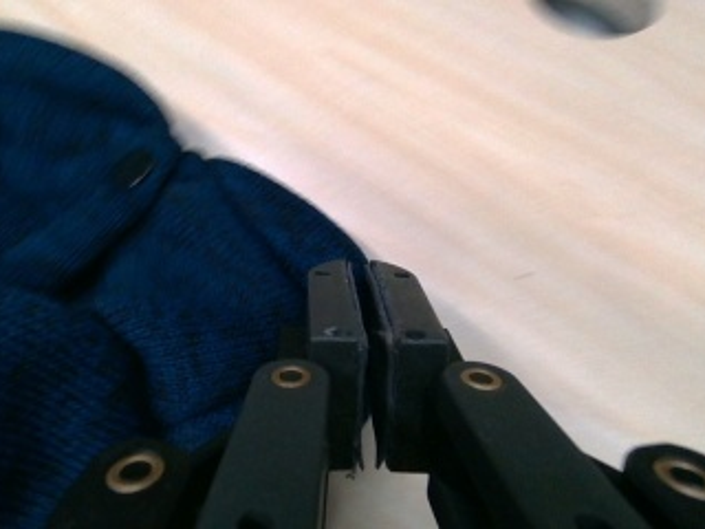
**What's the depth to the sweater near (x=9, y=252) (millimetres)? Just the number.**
111

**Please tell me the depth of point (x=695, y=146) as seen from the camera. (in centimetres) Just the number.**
17.3

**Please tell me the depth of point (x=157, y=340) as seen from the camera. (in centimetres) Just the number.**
9.6

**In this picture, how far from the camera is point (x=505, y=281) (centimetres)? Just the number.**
14.4

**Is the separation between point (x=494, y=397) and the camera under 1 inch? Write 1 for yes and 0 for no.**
0

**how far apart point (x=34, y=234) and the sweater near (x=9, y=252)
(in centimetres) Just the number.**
0.7

